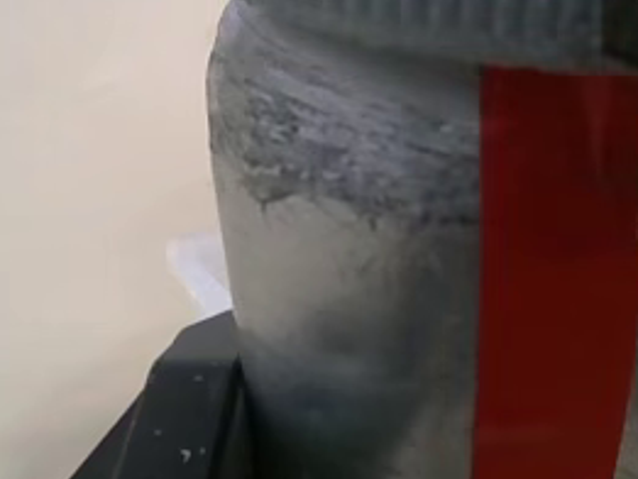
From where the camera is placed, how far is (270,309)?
66mm

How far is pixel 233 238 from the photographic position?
6.8cm

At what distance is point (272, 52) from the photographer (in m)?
0.061

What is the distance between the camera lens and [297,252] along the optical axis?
0.204ft

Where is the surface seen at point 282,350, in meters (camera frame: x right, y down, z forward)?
(-0.002, 0.008, 0.066)

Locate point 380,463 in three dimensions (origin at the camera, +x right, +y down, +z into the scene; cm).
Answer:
(0.4, 1.5, 6.4)

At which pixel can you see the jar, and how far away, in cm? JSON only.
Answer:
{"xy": [331, 321], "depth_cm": 6.2}

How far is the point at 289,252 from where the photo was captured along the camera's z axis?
0.063 meters

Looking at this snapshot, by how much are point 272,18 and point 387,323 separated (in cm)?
2.0

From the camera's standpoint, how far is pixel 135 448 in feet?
0.224

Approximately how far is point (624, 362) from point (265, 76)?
0.028 metres

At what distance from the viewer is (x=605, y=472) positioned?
60 millimetres

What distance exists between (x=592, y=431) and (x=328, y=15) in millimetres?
30

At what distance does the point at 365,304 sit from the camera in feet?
0.197
